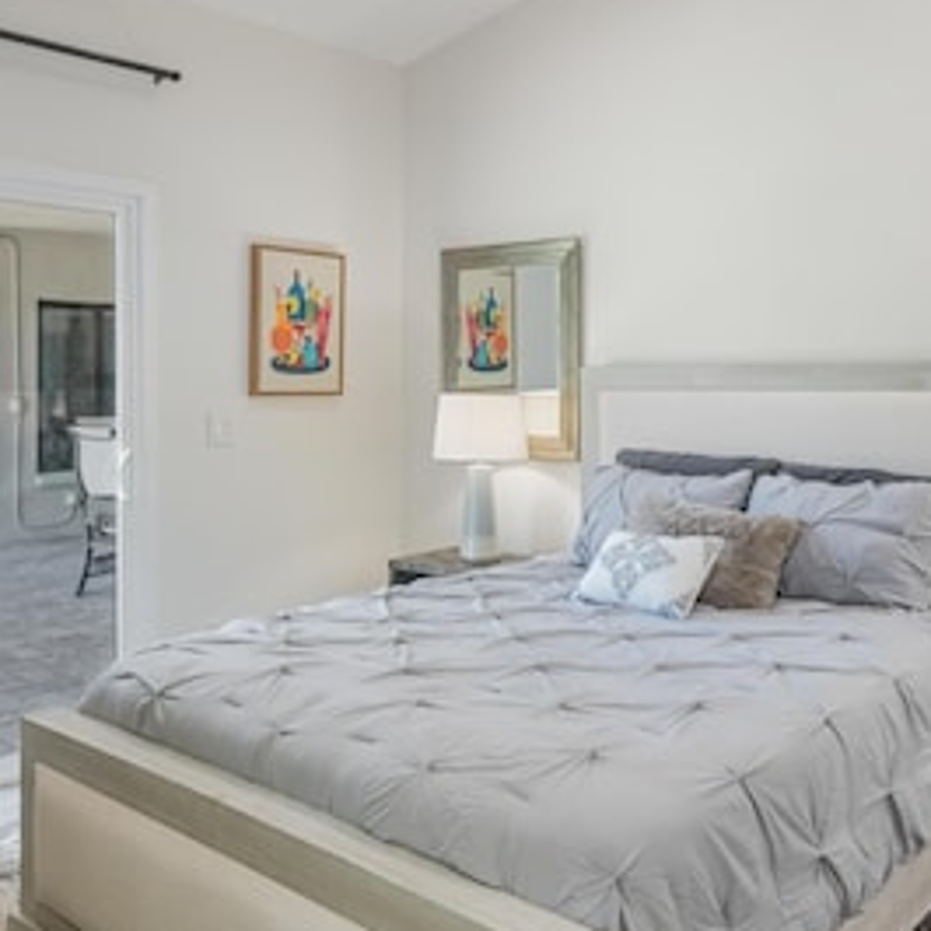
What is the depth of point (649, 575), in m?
2.994
